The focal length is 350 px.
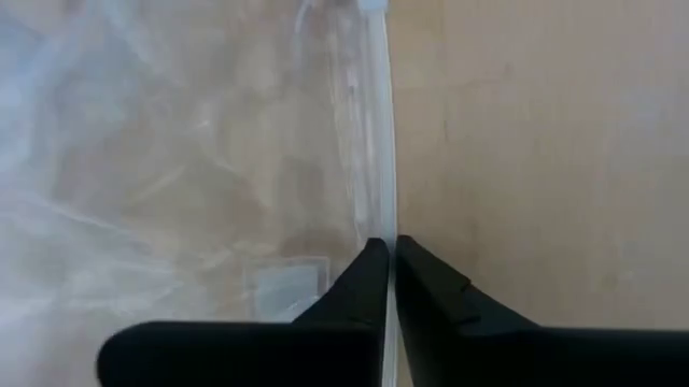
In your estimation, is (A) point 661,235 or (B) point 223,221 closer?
(A) point 661,235

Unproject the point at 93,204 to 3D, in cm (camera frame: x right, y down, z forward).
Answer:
(-8.7, 0.3, 11.7)

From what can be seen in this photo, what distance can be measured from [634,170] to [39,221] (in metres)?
0.17

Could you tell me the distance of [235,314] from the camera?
0.11 metres

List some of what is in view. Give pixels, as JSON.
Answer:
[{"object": "crumpled clear plastic bag", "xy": [172, 161]}]

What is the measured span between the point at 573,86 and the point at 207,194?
10.4cm

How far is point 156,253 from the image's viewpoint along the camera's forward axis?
115 millimetres

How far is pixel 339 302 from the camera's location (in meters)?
0.07

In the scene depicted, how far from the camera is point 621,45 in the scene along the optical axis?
0.07 metres

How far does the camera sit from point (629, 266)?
0.07 m

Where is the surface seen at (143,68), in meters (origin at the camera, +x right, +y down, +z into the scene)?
(-0.067, -0.042, 0.113)

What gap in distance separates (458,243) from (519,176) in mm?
21

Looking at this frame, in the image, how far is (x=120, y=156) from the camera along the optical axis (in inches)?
4.55

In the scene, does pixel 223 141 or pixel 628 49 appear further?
pixel 223 141

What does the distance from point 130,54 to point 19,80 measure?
0.137ft

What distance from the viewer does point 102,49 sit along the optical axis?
11.5cm

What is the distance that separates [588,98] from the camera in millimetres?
77
